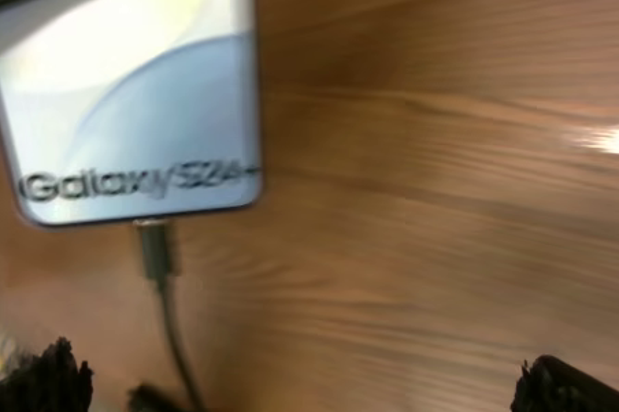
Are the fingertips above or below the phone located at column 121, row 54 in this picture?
below
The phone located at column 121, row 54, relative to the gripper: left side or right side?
left
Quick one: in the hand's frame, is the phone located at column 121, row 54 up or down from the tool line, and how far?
6.0 cm up
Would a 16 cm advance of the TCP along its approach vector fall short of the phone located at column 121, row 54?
no
